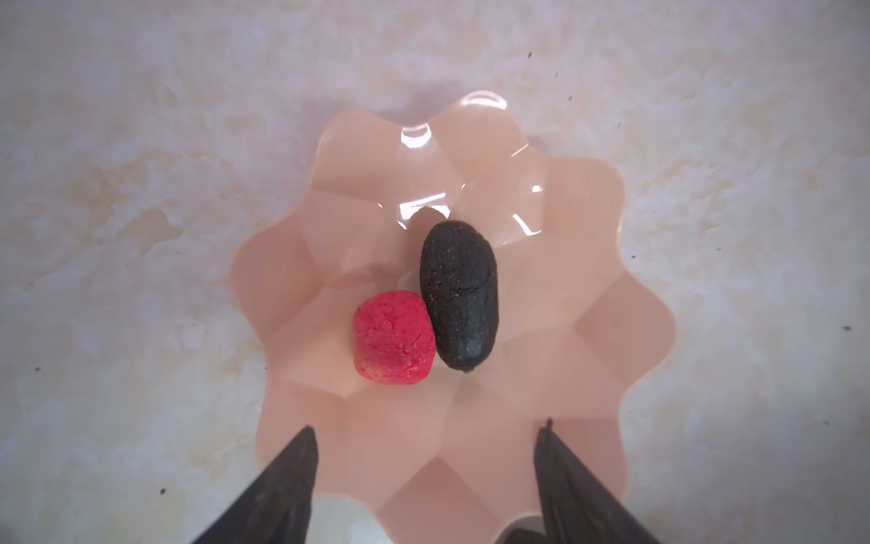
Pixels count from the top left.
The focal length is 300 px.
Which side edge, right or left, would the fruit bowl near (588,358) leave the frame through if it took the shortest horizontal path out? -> right
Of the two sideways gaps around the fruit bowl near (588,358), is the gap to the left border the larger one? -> yes
